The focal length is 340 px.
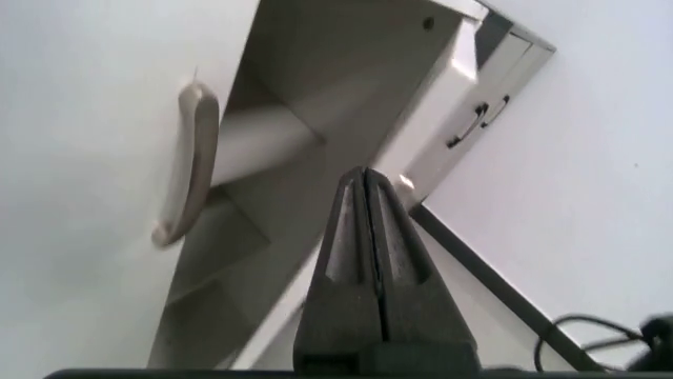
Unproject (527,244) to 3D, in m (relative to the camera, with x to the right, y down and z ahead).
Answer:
(0.595, 0.154, 1.032)

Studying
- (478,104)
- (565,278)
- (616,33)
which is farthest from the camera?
(565,278)

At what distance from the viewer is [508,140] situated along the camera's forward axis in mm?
988

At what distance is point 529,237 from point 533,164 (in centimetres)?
22.4

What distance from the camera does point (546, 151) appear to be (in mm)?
944

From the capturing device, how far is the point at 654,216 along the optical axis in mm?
852

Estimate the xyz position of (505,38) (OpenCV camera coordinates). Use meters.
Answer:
(0.239, -0.216, 0.465)

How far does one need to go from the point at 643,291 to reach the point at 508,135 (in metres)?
0.548

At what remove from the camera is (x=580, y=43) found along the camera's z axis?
2.775 feet

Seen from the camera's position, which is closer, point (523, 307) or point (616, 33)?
point (616, 33)

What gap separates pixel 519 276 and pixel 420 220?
354 mm

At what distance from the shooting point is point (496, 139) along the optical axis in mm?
1005

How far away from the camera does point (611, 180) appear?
34.70 inches

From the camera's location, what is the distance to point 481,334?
963 millimetres

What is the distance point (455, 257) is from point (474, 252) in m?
0.064

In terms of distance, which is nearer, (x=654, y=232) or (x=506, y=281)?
(x=654, y=232)

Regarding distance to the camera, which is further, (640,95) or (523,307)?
(523,307)

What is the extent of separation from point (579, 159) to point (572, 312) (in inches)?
17.75

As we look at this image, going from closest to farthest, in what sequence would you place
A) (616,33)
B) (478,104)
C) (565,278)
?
(478,104) → (616,33) → (565,278)

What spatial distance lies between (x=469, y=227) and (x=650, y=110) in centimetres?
54.5

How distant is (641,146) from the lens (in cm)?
83.1

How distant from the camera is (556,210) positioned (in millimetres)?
967

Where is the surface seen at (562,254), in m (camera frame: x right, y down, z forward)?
(0.673, 0.176, 0.986)
